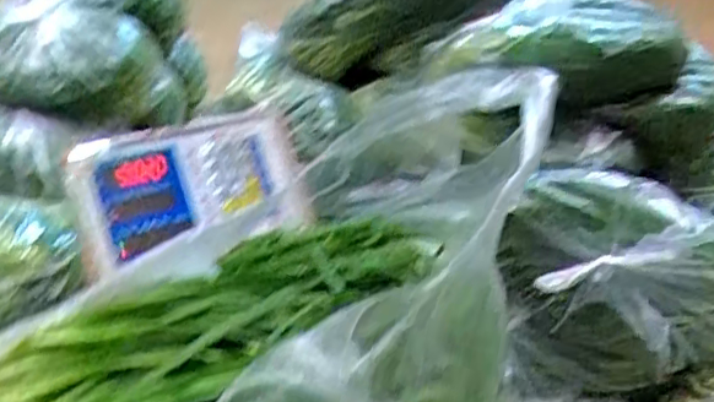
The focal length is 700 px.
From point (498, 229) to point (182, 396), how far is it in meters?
0.277

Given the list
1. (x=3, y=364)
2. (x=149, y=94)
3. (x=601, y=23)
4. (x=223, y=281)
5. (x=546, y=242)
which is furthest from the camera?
(x=149, y=94)

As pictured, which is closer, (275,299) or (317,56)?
(275,299)

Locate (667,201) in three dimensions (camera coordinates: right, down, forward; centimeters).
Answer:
(39.2, 0.1, 88.3)

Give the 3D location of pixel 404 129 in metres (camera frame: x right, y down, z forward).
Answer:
(0.043, -0.065, 0.635)

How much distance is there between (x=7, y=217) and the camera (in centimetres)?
127.5

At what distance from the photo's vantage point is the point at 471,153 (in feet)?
2.154

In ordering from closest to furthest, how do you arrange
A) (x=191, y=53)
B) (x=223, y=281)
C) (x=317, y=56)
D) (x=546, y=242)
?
(x=223, y=281), (x=546, y=242), (x=317, y=56), (x=191, y=53)

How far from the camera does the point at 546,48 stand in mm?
1154

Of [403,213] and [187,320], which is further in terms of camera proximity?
[403,213]

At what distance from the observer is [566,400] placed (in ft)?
3.198

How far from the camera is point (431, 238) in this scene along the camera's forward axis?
27.67 inches

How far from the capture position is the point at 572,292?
2.965 feet

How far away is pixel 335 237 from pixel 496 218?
0.209 m

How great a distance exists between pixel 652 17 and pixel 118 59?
3.424 ft

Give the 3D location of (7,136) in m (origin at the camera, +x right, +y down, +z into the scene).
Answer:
(-0.684, -0.126, 1.373)

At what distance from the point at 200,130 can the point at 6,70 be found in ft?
3.166

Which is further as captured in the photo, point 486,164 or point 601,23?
point 601,23

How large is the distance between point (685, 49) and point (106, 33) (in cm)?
114.6

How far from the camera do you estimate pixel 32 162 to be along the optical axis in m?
1.341

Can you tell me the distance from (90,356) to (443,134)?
1.166 feet

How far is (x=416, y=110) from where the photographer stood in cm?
60.4

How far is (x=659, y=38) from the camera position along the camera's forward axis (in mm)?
1026
